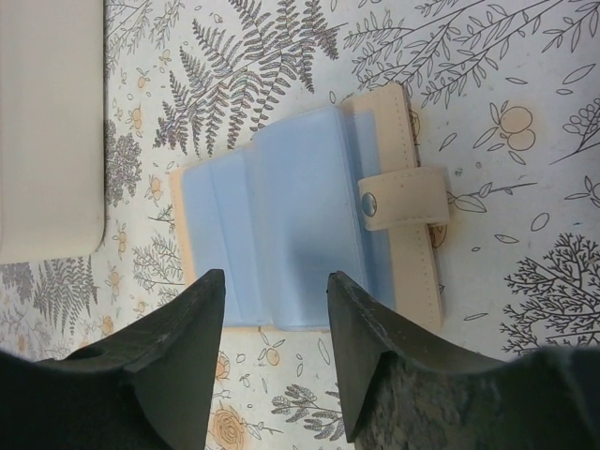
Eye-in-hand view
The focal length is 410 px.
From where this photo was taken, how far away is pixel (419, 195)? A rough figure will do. Around 6 inches.
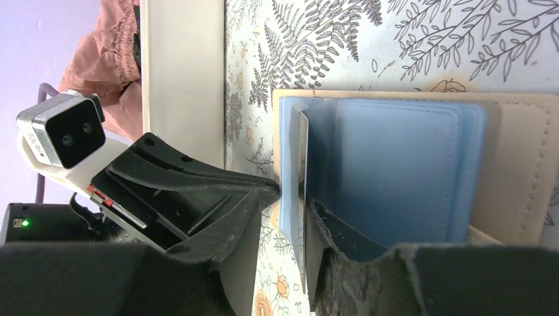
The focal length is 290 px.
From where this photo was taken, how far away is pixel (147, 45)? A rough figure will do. Around 11 inches.
